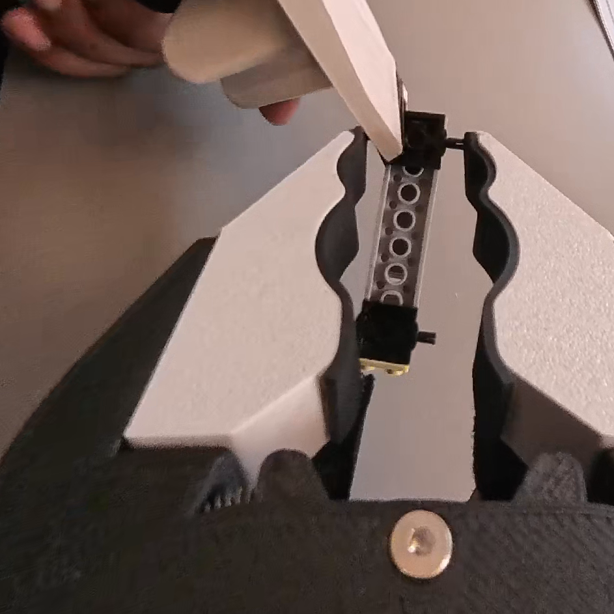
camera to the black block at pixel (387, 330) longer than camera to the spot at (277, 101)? No.
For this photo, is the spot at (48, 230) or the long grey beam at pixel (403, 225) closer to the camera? The long grey beam at pixel (403, 225), it seems.
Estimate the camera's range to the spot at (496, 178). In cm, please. 10.3 cm, roughly.
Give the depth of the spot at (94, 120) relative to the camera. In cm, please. The depth is 21.9 cm.
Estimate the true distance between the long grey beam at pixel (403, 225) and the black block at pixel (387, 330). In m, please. Around 0.029 m.
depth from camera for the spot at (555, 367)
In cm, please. Around 7.0 cm.
